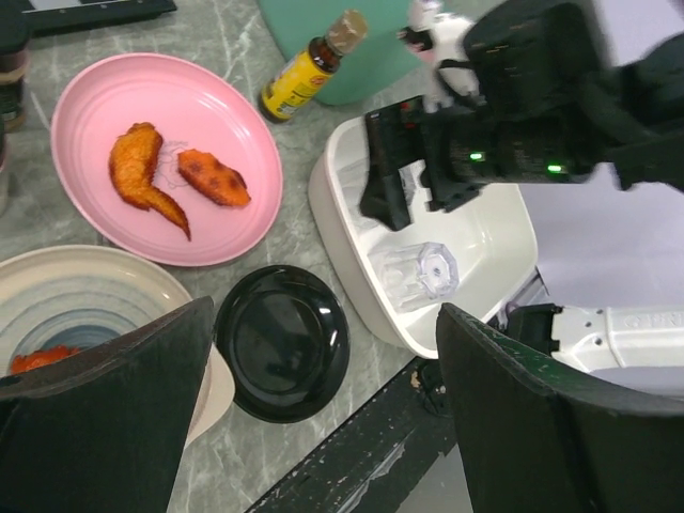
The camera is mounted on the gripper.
> For an observer way out past the black-lidded jar near (15,75) and the yellow-labelled bottle near (314,64), facing the camera, which would be the background object, the yellow-labelled bottle near (314,64) or the black-lidded jar near (15,75)?
The black-lidded jar.
> Ignoring the half of the frame that the black-lidded jar near (15,75) is in, which half remains to look at, right or left?
Right.
> Advising a photographer using on-camera flash on two matching objects: which risks being underexposed, the black-lidded jar near (15,75) or the yellow-labelled bottle near (314,64)?
The yellow-labelled bottle.
> To close up the packing gap between the gripper and the black-lidded jar near (15,75), which direction should the black-lidded jar near (15,75) be pushed, as seen from the camera, left or right?
Right.
> Which direction of camera yaw, left or right, would take the orange nugget near (212,179) farther from the middle of the image?
Right.
> Reading the photo as a north-up map, which of the yellow-labelled bottle near (314,64) or the orange nugget near (212,179) would you reach first when walking in from its southern edge?
The orange nugget.
